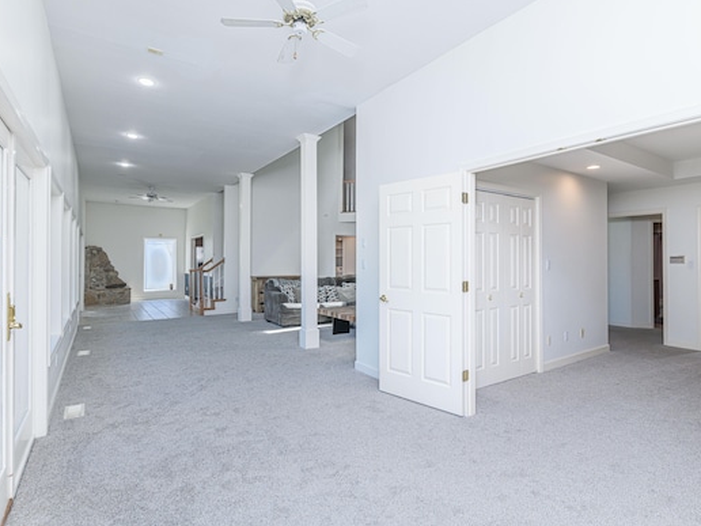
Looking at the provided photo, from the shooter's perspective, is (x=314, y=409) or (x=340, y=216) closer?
(x=314, y=409)

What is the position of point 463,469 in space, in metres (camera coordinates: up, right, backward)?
(-1.24, 0.68, -2.58)

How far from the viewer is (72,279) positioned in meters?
6.66

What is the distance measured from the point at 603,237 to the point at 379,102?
146 inches

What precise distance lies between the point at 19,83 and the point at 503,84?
2984 millimetres

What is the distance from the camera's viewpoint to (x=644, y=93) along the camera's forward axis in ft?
7.43

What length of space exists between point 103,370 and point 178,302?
26.2 ft

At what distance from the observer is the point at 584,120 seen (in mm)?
2549

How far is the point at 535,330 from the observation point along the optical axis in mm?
4786

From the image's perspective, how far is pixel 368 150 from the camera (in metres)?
4.57

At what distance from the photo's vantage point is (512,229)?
14.9 ft

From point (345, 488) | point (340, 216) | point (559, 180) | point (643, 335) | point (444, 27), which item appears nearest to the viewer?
point (345, 488)

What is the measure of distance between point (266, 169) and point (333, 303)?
381cm

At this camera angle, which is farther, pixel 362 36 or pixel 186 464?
pixel 362 36

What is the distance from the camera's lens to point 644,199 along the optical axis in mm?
6554

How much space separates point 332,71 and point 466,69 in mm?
1211

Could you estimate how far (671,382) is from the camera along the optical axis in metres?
4.35

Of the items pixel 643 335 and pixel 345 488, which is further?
pixel 643 335

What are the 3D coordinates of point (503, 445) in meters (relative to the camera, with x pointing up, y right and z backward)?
(-1.24, 1.04, -2.91)

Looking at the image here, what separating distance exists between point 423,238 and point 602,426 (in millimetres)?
1988

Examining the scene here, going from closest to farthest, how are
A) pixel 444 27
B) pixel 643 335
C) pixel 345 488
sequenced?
pixel 345 488 < pixel 444 27 < pixel 643 335

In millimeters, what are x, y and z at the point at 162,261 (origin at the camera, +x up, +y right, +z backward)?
(58, -6402, -14500)

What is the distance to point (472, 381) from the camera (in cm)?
345
